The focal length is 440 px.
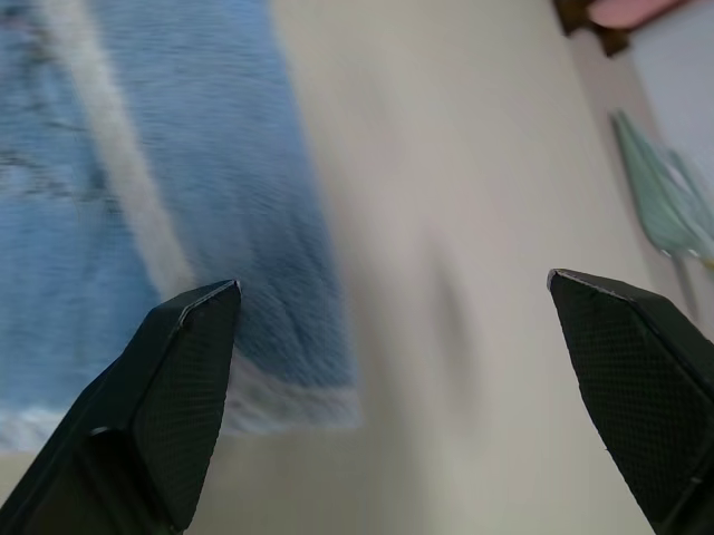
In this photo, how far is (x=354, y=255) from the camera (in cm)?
13.9

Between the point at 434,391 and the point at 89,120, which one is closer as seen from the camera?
the point at 89,120

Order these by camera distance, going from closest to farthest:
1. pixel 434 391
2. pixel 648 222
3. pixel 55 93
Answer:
pixel 55 93, pixel 434 391, pixel 648 222

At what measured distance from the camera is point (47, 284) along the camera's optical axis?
82 mm

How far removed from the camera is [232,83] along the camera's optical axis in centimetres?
11.6

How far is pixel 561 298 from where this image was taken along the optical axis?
0.317 feet

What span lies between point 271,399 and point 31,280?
0.053 meters

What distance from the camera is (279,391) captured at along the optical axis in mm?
101

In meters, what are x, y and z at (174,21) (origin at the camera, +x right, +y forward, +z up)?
(-0.044, 0.110, 0.062)

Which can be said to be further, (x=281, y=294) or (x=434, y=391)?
(x=434, y=391)

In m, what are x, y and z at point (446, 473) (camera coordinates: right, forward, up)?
(0.032, 0.145, -0.068)

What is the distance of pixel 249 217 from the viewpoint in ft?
0.351

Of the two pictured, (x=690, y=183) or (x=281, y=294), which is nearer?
(x=281, y=294)

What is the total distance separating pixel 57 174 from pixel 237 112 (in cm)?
4.5

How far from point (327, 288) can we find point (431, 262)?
63 mm

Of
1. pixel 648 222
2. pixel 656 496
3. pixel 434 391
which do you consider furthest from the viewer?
pixel 648 222

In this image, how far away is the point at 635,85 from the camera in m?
0.470

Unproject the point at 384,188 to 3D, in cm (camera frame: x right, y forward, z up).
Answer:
(1.2, 16.3, 2.9)

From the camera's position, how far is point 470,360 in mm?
170

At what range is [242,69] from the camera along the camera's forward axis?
0.120 m

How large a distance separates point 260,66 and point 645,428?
0.124 m

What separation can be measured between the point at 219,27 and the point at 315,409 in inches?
4.14

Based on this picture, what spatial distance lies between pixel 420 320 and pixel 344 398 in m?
0.051
